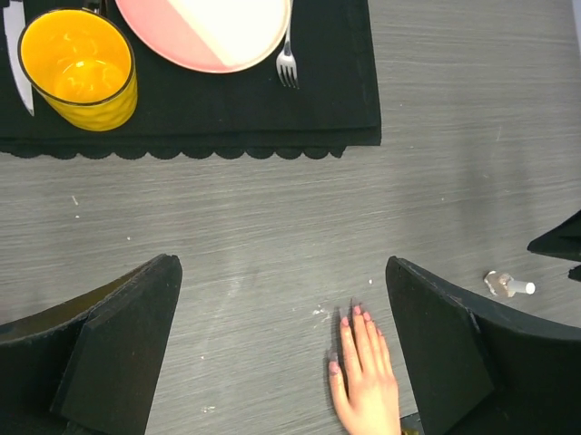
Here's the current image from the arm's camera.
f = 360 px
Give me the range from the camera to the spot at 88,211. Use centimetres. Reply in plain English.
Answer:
The z-distance from the camera to the spot at 88,211 is 37.7 centimetres.
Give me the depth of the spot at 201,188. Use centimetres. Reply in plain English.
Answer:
The spot at 201,188 is at a depth of 41.8 centimetres.
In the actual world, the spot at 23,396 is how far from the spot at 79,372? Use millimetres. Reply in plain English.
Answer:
The spot at 23,396 and the spot at 79,372 are 17 millimetres apart.
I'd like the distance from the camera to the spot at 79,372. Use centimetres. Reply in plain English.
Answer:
From the lens, the spot at 79,372 is about 7.8 centimetres away.
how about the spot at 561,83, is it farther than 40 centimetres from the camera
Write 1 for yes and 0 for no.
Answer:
1
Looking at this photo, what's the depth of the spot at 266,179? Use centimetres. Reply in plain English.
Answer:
The depth of the spot at 266,179 is 44.4 centimetres.
